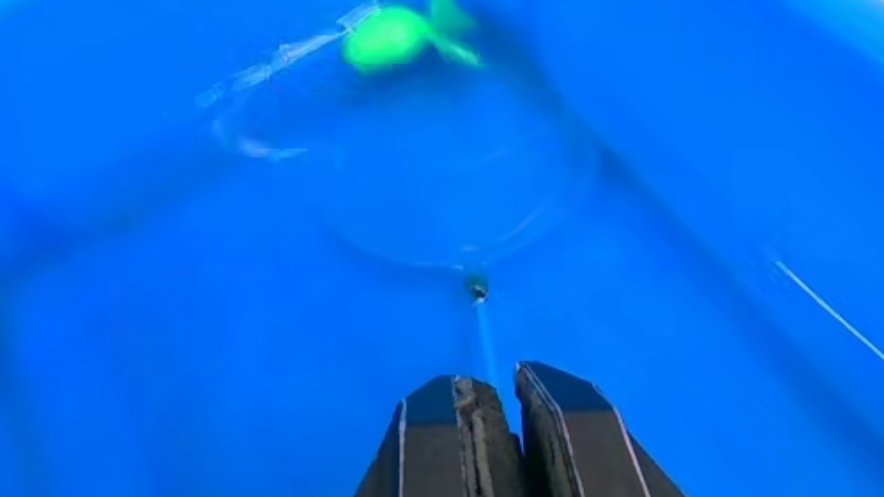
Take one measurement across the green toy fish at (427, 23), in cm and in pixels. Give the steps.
True size ≈ 3.3 cm
Opposite edges: (352, 29), (472, 21)
Size in pixels = √((472 − 352)² + (29 − 21)²) = 120 px
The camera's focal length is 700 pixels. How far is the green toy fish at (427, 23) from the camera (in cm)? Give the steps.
Distance from the camera = focal length × true size ÷ size in pixels = 700 × 3.3 ÷ 120 = 19.2 cm
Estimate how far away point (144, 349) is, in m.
0.171
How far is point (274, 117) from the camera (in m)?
0.193
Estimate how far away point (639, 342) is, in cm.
14.9
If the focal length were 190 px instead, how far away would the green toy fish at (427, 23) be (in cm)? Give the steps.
Distance from the camera = focal length × true size ÷ size in pixels = 190 × 3.3 ÷ 120 = 5.2 cm
